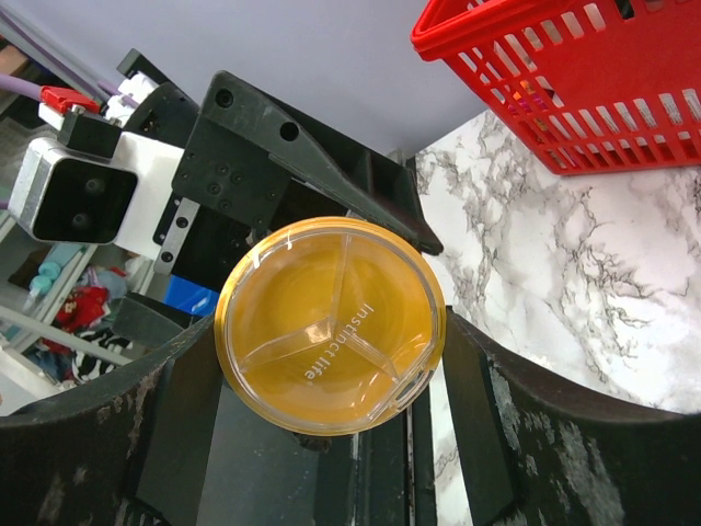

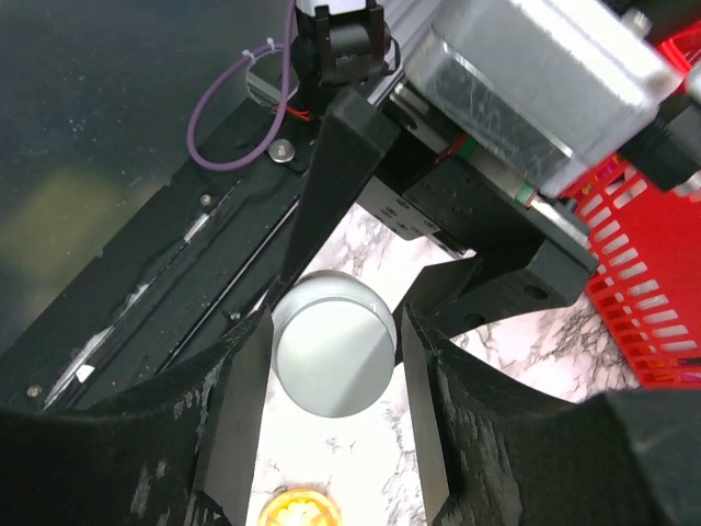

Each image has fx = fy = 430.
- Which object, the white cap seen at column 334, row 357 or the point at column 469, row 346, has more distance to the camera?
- The point at column 469, row 346.
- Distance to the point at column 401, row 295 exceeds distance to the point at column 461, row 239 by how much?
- Approx. 0.290 meters.
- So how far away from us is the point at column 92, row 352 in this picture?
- Approx. 0.405 meters.
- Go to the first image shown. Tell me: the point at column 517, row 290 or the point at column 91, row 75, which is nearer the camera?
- The point at column 517, row 290.
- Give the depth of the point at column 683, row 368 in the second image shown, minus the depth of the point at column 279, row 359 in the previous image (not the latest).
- 0.250 meters.
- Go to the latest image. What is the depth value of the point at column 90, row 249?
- Approx. 0.432 meters.
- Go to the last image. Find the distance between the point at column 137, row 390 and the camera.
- Approx. 0.084 meters.
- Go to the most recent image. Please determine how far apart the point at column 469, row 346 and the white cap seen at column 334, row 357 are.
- Approx. 0.345 meters.
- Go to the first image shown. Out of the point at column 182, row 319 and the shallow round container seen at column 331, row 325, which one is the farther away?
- The point at column 182, row 319.
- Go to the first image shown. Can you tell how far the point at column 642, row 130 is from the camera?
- Approx. 0.374 meters.
